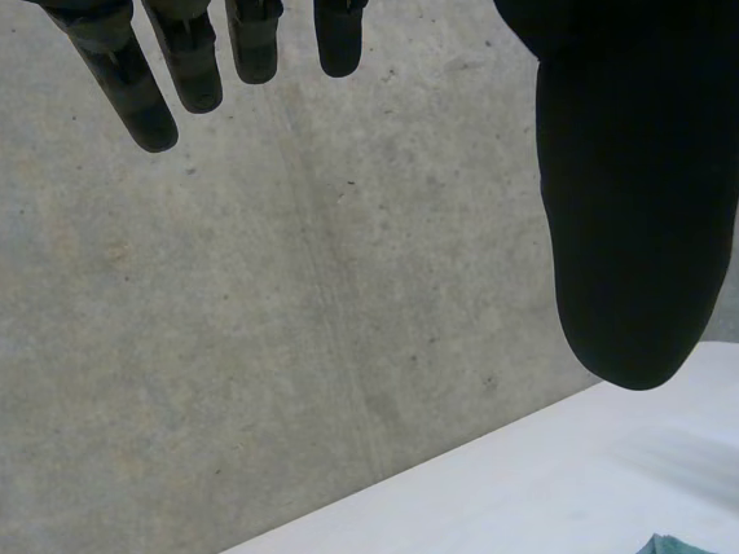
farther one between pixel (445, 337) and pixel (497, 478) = pixel (445, 337)
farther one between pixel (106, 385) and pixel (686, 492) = pixel (106, 385)
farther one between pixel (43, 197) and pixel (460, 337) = pixel (460, 337)
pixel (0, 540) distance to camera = 57.5cm
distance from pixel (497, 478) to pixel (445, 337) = 21.3cm
